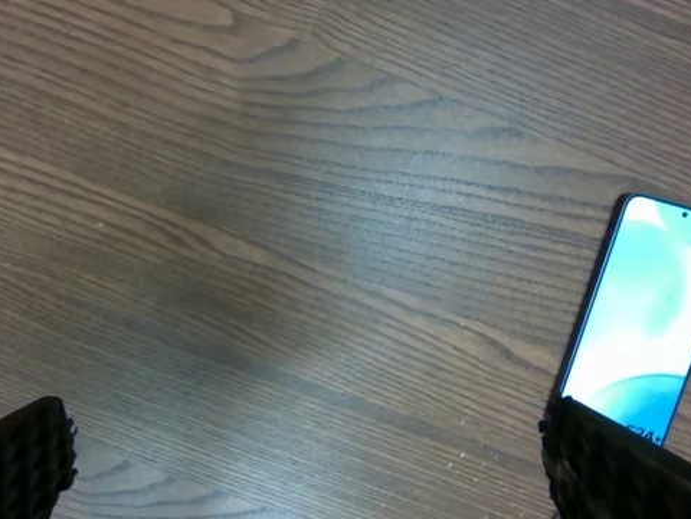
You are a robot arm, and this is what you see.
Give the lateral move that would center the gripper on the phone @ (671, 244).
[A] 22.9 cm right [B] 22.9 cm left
A
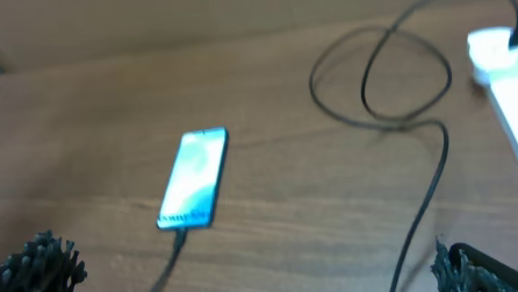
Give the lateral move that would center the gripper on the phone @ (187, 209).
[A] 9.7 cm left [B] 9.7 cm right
A
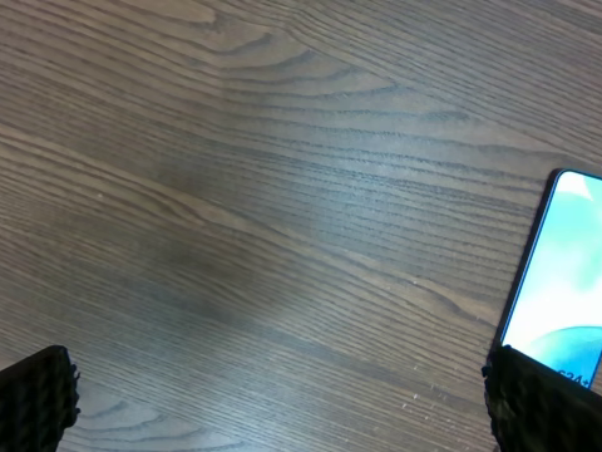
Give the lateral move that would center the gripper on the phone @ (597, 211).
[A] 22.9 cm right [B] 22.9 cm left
A
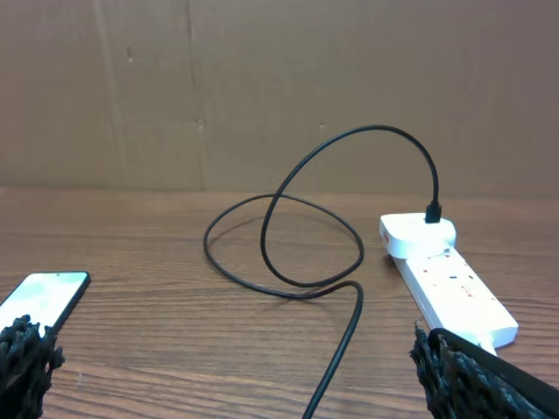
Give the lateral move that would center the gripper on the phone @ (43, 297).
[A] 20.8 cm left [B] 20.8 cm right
A
